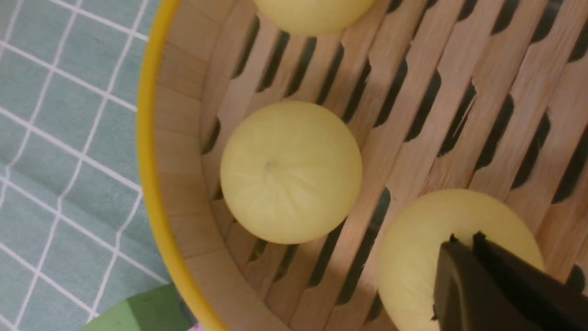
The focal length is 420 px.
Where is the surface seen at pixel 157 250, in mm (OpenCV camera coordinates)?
(-83, 45, 240)

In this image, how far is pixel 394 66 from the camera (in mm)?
171

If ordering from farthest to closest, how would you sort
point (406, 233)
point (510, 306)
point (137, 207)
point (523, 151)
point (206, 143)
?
1. point (137, 207)
2. point (206, 143)
3. point (523, 151)
4. point (406, 233)
5. point (510, 306)

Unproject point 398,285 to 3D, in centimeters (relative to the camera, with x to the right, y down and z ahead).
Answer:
(3.0, 3.5, 13.0)

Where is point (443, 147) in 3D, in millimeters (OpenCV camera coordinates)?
(55, -10, 163)

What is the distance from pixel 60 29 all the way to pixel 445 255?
11.38 inches

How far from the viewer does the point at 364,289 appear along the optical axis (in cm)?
16.9

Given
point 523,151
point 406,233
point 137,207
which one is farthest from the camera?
point 137,207

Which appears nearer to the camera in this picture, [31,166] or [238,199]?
[238,199]

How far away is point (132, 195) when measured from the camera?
9.80 inches

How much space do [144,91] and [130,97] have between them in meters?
0.102

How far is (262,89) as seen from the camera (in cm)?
18.8

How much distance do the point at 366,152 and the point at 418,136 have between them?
22 mm

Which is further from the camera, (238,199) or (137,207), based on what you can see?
(137,207)

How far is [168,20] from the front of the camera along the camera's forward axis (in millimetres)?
163

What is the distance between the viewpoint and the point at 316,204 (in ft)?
0.468

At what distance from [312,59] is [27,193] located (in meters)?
0.221

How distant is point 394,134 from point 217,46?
9.0 cm

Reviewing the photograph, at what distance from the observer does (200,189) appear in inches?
7.37

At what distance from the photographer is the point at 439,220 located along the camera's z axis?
0.127 m

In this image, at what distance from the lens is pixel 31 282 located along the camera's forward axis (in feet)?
0.896

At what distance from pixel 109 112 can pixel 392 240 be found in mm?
202
